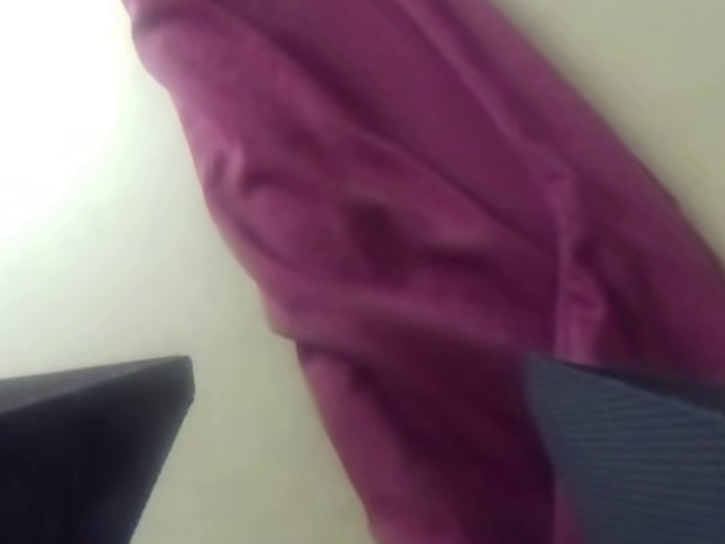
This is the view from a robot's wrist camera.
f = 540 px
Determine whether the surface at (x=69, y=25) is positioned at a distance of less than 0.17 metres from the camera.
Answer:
No
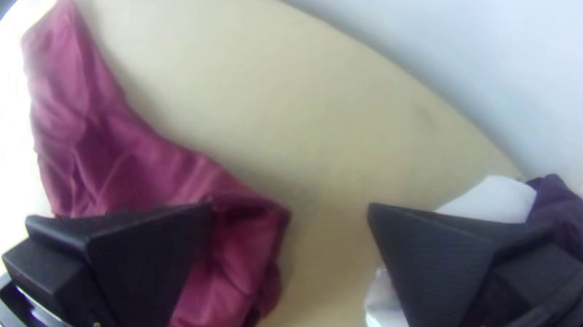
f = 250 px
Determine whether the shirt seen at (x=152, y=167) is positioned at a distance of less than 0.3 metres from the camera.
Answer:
Yes
